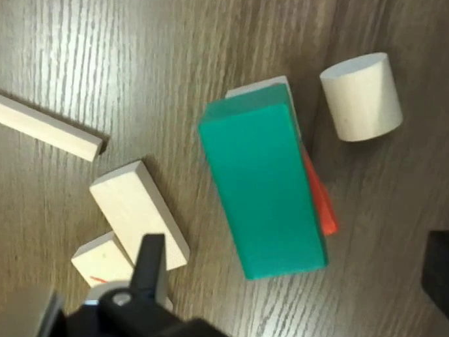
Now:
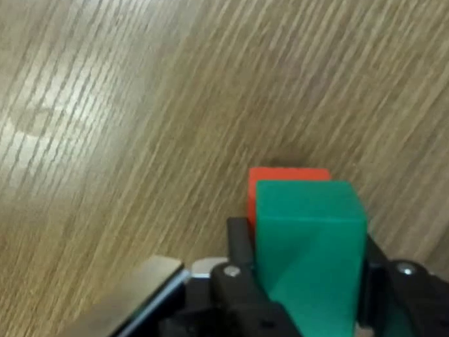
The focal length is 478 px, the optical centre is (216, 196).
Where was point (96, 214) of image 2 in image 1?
out of view
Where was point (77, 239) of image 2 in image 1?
out of view
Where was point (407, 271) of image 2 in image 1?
on the gripper
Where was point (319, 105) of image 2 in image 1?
out of view
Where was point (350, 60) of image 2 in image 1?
out of view
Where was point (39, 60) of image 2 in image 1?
out of view
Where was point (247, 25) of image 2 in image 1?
out of view
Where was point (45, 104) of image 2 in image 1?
out of view
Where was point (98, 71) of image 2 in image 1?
out of view
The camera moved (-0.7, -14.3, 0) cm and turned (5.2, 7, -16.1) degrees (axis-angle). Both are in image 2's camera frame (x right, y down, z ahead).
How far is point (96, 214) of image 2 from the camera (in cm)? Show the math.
Match in image 1: out of view, so can't triangulate
Depth by eye ≈ 21.5 cm
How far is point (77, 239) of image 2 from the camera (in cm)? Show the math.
Match in image 1: out of view, so can't triangulate
Depth by eye ≈ 21.9 cm
